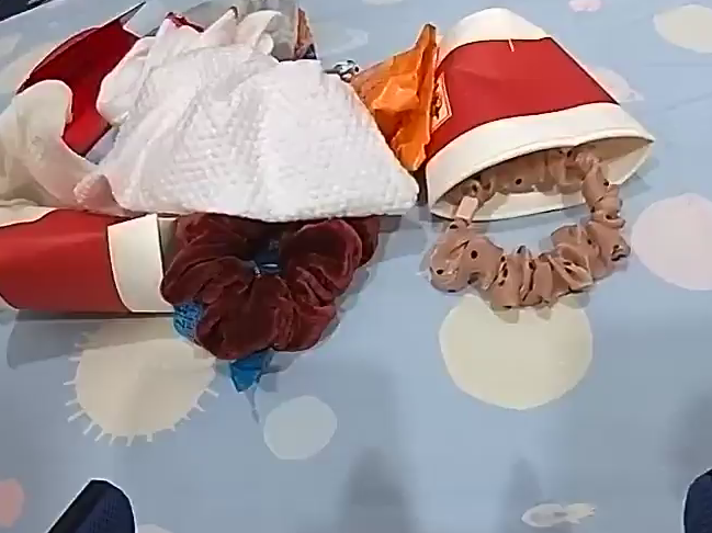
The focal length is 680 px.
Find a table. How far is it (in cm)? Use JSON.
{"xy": [621, 446], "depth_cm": 19.8}
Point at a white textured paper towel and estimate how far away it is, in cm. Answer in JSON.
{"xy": [247, 140], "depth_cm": 23.5}
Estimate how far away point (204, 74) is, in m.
0.270
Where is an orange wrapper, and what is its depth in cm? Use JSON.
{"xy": [407, 95], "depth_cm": 25.5}
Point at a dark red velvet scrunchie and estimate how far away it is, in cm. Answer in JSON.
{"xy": [264, 288], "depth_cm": 22.4}
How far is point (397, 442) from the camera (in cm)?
20.9
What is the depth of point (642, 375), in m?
0.213
